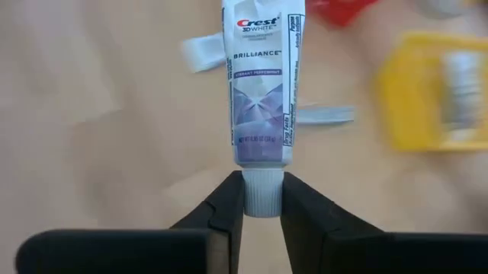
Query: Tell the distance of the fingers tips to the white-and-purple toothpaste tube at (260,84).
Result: 1.7 inches
